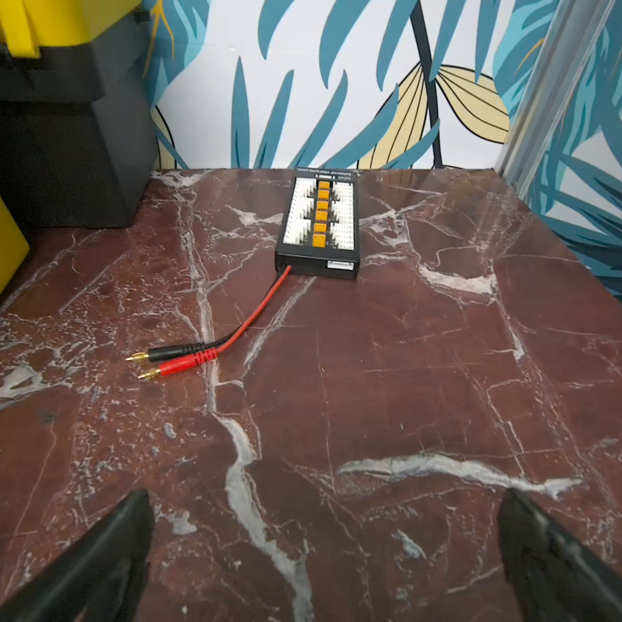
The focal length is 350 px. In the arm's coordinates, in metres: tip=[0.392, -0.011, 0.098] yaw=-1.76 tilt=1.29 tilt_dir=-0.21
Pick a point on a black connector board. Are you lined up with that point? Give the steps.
Black connector board: at (320, 225)
Where the gripper would land if it went straight down: (311, 584)
Offset right in the image ~ -0.001 m
Offset up in the image ~ 0.229 m
Image right, in the arm's axes = (cos(yaw), sin(yaw)) = (cos(-1.76), sin(-1.76)) = (-0.188, -0.982)
Image up, in the arm's axes = (-sin(yaw), cos(yaw)) = (0.982, -0.188)
Move = offset right * image right + offset up * image up = -0.001 * (-0.188, -0.982) + 0.229 * (0.982, -0.188) = (0.225, -0.042) m
New position = tip + move = (0.392, -0.011) + (0.225, -0.042) = (0.617, -0.053) m
Length of the move = sqrt(0.225**2 + (-0.042)**2) = 0.229 m
Lined up (within 0.02 m)? 0.229 >= 0.02, so no
